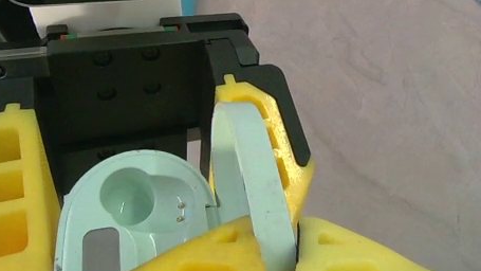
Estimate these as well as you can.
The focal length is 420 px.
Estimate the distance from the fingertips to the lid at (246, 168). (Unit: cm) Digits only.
2.2
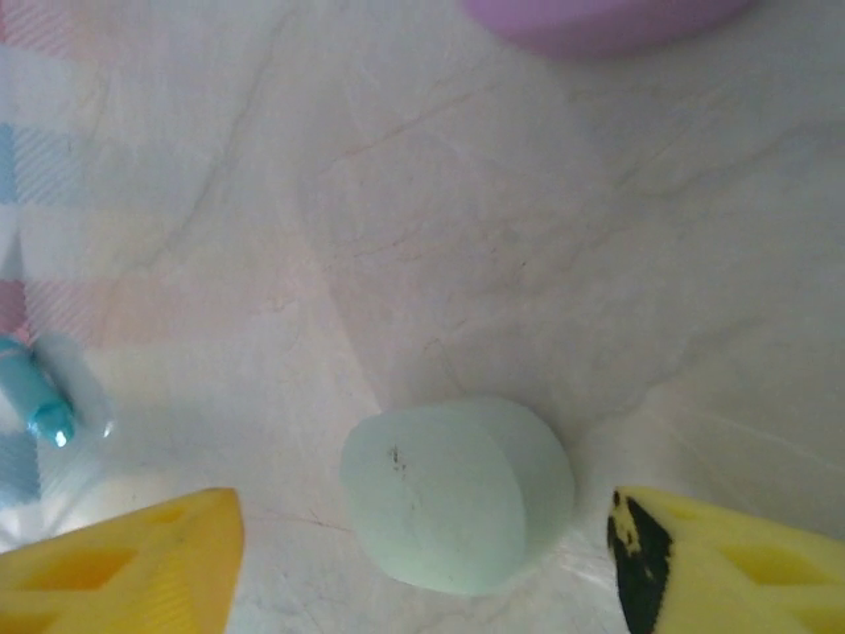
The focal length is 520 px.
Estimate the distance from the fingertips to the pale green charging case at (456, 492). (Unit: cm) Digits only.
1.2
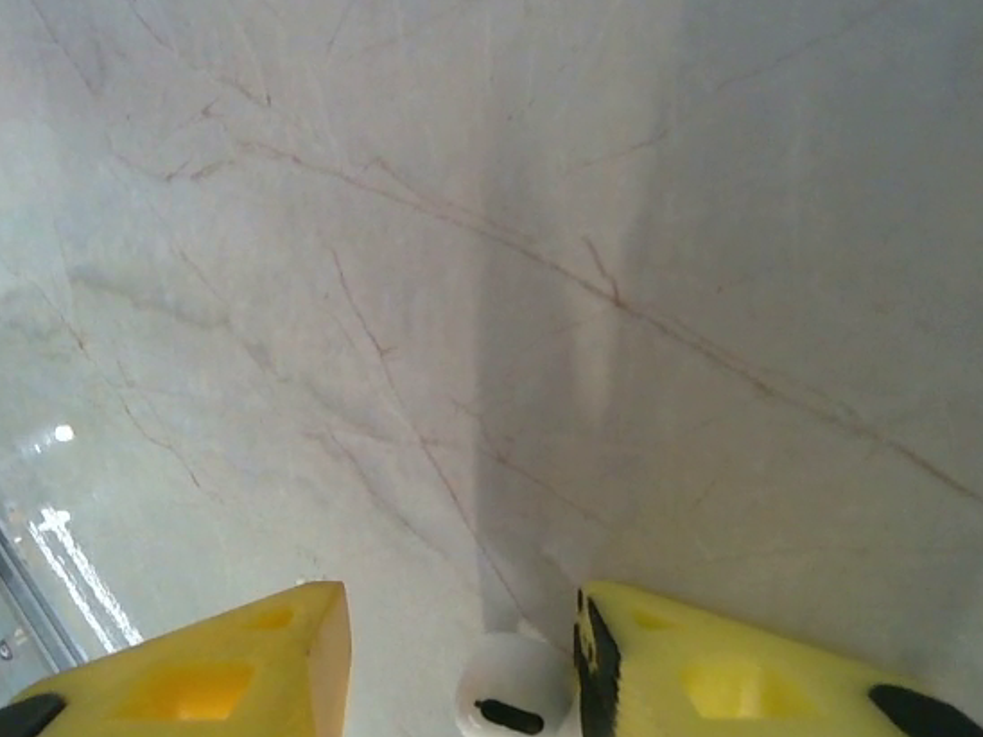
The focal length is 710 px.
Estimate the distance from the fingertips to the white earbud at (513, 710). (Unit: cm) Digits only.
1.6
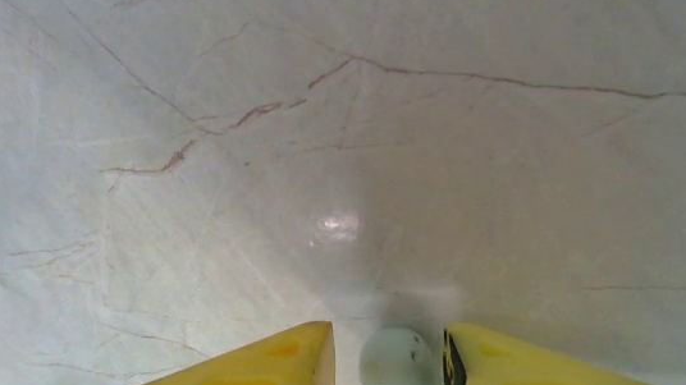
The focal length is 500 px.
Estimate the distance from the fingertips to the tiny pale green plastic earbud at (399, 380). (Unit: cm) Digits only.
1.0
